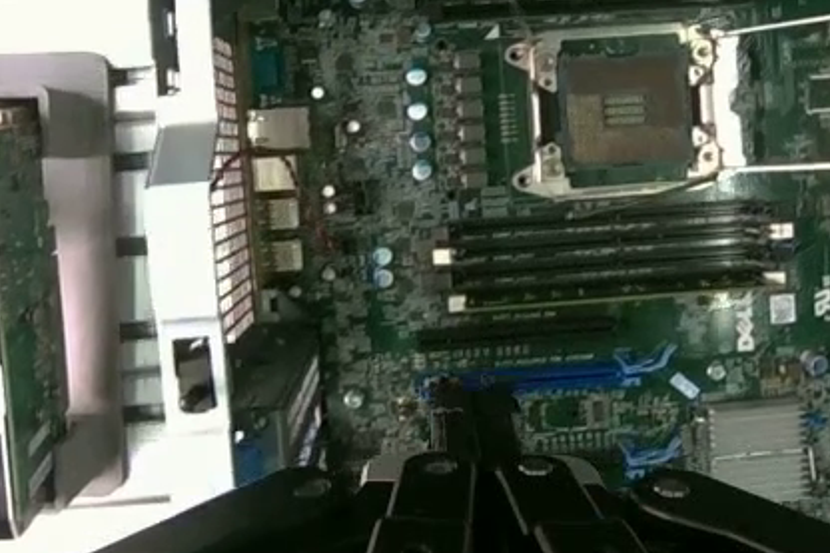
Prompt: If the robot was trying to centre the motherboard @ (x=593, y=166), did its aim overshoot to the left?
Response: yes

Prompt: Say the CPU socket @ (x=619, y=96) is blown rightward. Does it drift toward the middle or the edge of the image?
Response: the edge

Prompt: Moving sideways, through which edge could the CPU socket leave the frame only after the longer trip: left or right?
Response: left

